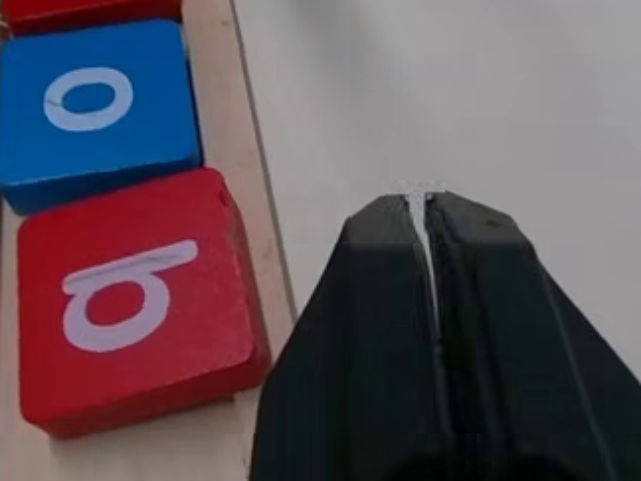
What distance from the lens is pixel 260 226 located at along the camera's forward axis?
0.128 meters

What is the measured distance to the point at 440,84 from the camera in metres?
0.145

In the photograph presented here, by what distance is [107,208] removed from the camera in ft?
0.391

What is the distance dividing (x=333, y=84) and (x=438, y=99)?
0.065ft

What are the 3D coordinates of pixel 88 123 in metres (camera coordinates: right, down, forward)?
(-0.038, -0.019, 0.126)

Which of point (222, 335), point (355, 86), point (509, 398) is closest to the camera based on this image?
point (509, 398)

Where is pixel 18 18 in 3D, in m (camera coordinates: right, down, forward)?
(-0.054, -0.039, 0.136)

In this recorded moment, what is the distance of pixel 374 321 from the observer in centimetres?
7.3

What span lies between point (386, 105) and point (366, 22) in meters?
0.021

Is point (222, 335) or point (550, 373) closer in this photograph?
point (550, 373)

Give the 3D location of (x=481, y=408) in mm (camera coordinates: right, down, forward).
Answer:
(13, 14, 66)

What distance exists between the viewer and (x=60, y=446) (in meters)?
0.110

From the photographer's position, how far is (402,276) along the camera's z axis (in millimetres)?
80

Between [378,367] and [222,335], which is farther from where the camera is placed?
[222,335]

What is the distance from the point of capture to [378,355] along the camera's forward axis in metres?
0.070

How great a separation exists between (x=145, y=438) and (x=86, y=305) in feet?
0.066

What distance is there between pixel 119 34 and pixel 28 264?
4.5 cm

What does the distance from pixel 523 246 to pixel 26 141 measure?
8.2 centimetres

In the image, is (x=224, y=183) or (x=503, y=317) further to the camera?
(x=224, y=183)

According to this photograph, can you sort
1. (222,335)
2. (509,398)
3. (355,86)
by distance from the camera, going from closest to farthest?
(509,398) < (222,335) < (355,86)

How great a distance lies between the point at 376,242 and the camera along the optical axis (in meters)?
0.086

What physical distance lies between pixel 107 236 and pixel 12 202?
0.72 inches

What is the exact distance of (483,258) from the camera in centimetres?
7.9
